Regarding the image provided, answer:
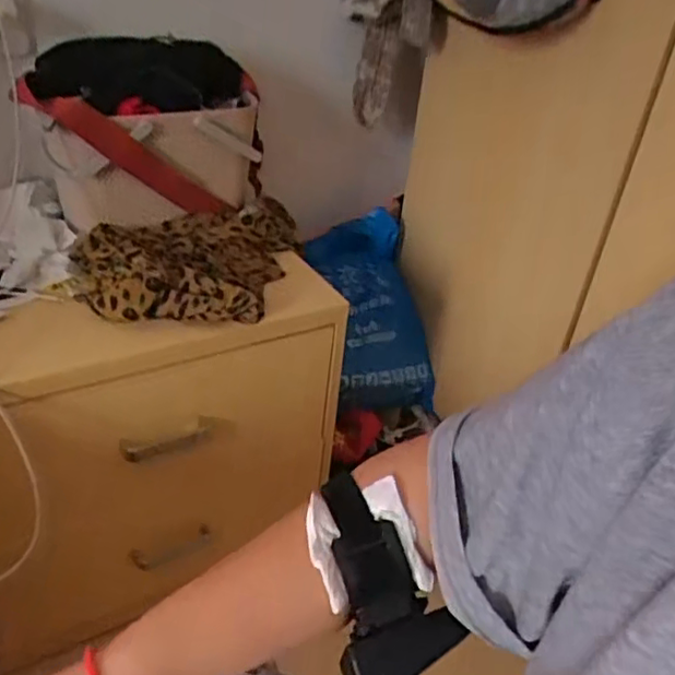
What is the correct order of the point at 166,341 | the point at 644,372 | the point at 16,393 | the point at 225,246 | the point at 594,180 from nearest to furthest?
1. the point at 644,372
2. the point at 16,393
3. the point at 166,341
4. the point at 225,246
5. the point at 594,180

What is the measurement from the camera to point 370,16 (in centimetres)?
97.5

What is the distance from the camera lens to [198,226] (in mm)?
856

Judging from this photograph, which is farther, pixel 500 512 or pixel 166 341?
pixel 166 341

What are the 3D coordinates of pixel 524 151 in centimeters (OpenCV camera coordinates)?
(30.3, -30.1, 108.2)

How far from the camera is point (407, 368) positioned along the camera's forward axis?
1.164 metres

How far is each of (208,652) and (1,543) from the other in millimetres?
517

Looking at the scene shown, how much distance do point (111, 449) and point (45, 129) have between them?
368 mm

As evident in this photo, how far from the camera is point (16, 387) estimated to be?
656 millimetres

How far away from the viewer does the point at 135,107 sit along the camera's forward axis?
2.535ft

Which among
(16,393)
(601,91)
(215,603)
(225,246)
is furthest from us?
(601,91)

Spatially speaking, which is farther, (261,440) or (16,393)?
(261,440)

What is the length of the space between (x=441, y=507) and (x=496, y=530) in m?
0.039

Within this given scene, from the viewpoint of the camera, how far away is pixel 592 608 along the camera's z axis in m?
0.269

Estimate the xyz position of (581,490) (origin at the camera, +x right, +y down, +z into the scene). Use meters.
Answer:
(0.097, 0.061, 0.266)

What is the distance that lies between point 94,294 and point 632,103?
0.887 m

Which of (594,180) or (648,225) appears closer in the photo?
(648,225)

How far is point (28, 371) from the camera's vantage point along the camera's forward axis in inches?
26.19

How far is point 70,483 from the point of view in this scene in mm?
764

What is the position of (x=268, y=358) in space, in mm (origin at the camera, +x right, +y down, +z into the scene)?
(-84, 26, 813)

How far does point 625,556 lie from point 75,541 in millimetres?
727

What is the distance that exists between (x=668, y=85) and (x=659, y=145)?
0.246ft

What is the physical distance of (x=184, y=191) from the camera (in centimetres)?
85.8
